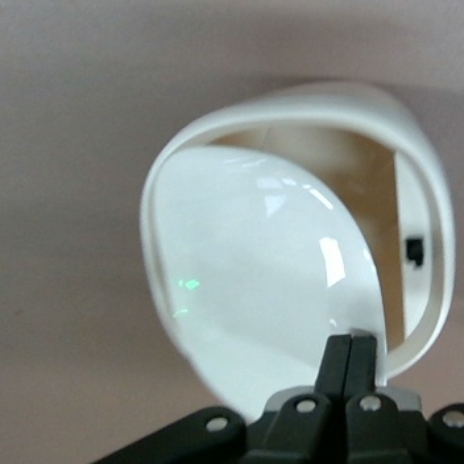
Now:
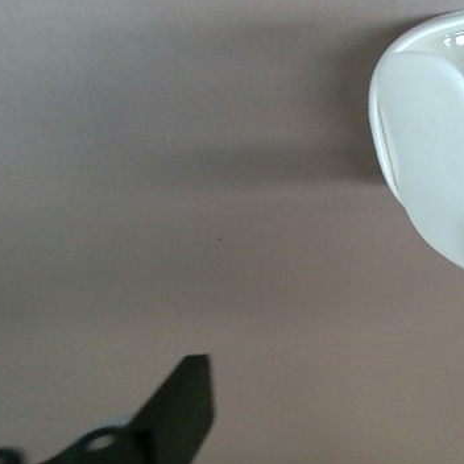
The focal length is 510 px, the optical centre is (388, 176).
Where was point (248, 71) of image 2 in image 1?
[67, 111]
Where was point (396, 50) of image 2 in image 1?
[183, 139]
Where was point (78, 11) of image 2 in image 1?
out of view
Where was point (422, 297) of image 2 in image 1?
hidden
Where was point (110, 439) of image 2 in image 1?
on the gripper
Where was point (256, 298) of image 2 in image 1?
[60, 387]
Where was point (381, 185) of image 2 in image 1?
hidden
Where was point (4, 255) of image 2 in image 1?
out of view
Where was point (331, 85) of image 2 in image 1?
hidden
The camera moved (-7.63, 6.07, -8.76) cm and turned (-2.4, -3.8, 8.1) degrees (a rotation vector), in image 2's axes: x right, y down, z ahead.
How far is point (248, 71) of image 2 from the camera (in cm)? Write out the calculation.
Match in image 1: (67, 111)
Lens distortion: small
Corrected for the turn = (67, 111) rotated by (2.4, 3.8, -8.1) degrees = (104, 134)
Parallax in x = 104 - 248 = -144 px
Pixels from centre = 104 - 388 = -284 px
Depth = (focal length × move right - pixels from centre × move ahead) / parallax = (510 × (-7.63) - (-284) × (-8.76)) / (-144) = (-3891.3 - 2487.84) / (-144) = -6379.14 / (-144) = 44.3 cm
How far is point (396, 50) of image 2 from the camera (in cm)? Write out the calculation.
Match in image 1: (183, 139)
Lens distortion: small
Corrected for the turn = (183, 139) rotated by (2.4, 3.8, -8.1) degrees = (216, 145)
Parallax in x = 216 - 396 = -180 px
Pixels from centre = 216 - 388 = -172 px
Depth = (focal length × move right - pixels from centre × move ahead) / parallax = (510 × (-7.63) - (-172) × (-8.76)) / (-180) = (-3891.3 - 1506.72) / (-180) = -5398.02 / (-180) = 30.0 cm
